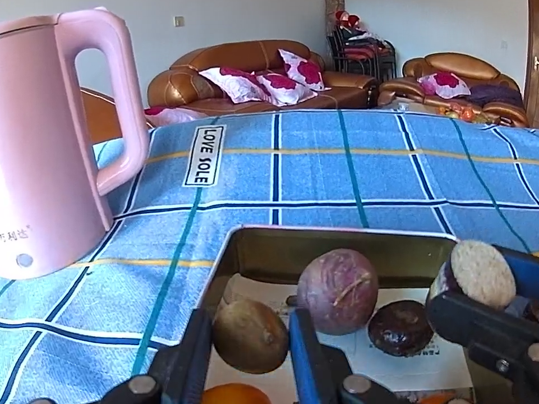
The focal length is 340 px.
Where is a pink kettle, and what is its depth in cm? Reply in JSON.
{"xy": [33, 184], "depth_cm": 23.3}
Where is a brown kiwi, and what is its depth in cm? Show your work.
Pixel: (251, 339)
Endpoints: (250, 299), (250, 373)
Span in the image = 373 - 299 = 74 px
True span ~ 2.6 cm
Distance from the camera = focal length * true span / span in the image = 340 * 2.6 / 74 = 11.9 cm
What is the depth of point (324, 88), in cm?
281.8
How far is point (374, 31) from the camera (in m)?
3.543
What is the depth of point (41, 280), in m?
0.252
